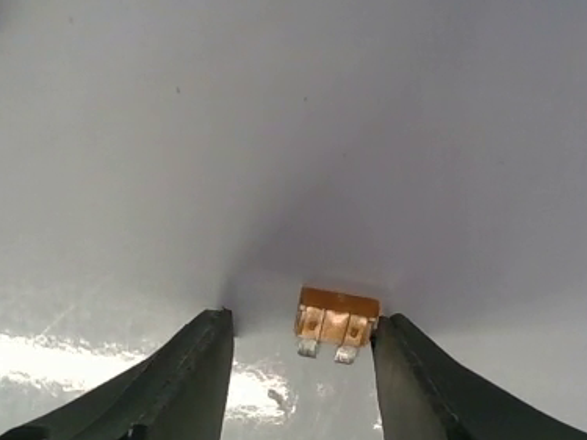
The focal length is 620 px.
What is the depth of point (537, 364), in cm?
15.6
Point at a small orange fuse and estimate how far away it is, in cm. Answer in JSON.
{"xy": [335, 318], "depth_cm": 14.6}
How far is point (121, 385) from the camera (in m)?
0.095
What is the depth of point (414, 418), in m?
0.097
